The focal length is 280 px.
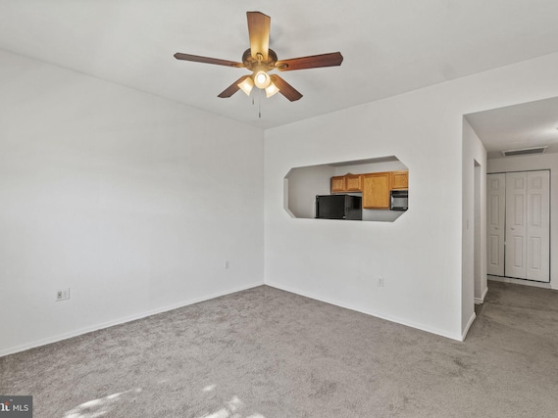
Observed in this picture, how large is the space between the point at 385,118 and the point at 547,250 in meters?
3.97

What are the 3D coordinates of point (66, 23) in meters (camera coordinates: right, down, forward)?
(-1.64, -1.43, 2.14)

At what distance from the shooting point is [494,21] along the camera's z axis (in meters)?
2.03

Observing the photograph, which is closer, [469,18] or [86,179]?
[469,18]

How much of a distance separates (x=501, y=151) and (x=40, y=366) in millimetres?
6504

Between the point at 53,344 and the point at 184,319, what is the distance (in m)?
1.23

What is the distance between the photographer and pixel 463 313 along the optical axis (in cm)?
292

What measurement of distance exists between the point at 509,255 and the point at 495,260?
23cm

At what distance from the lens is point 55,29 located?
2220 mm

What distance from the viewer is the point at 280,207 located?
4637mm

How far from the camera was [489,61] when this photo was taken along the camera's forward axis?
255 centimetres

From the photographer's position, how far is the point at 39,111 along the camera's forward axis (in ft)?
8.77

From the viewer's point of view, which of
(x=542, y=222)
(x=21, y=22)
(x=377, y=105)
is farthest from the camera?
(x=542, y=222)

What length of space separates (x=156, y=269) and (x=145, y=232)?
49 cm

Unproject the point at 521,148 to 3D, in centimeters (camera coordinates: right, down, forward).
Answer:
(378, -95, 437)

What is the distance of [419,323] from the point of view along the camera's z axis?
315 centimetres

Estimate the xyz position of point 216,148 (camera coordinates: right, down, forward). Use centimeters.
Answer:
(-94, -91, 416)

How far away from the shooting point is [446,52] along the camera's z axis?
95.8 inches

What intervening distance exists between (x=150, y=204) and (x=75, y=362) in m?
1.76

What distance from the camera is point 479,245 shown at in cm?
405

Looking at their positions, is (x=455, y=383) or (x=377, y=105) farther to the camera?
(x=377, y=105)

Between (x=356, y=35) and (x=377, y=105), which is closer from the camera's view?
(x=356, y=35)

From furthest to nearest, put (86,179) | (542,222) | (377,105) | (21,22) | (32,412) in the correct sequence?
(542,222) > (377,105) > (86,179) > (21,22) > (32,412)
